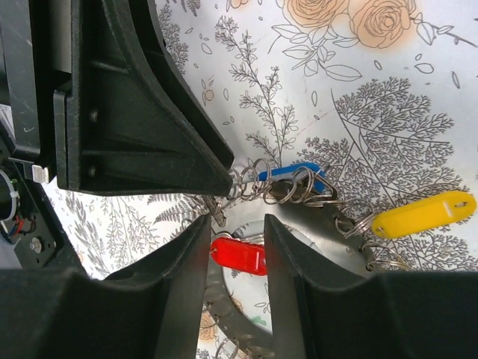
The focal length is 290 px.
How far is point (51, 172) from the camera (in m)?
0.132
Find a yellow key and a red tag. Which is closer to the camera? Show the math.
Yellow key: pixel (441, 209), depth ≈ 14.3 cm
Red tag: pixel (236, 254), depth ≈ 21.2 cm
Comparison: 14.3 < 21.2
Answer: yellow key
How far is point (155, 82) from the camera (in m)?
0.130
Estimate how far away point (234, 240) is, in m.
0.214
